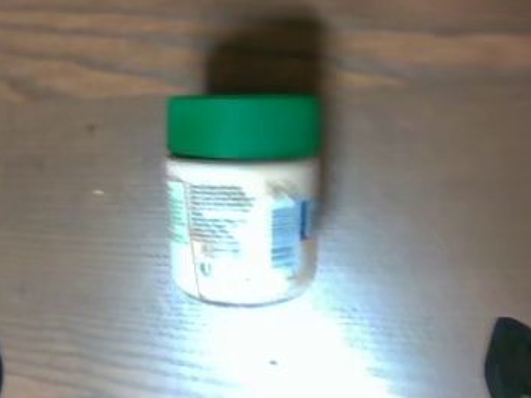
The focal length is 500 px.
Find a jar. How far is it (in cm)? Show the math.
Position in the image: (244, 138)
Edge pixels: (244, 95), (244, 303)
Size in the image = 303 - 95 = 208 px
True size ≈ 8.1 cm
Depth = focal length · true size / size in the image = 500 · 8.1 / 208 = 19.5 cm
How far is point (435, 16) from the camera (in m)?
0.22
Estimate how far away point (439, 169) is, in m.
0.23
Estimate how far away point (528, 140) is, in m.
0.22
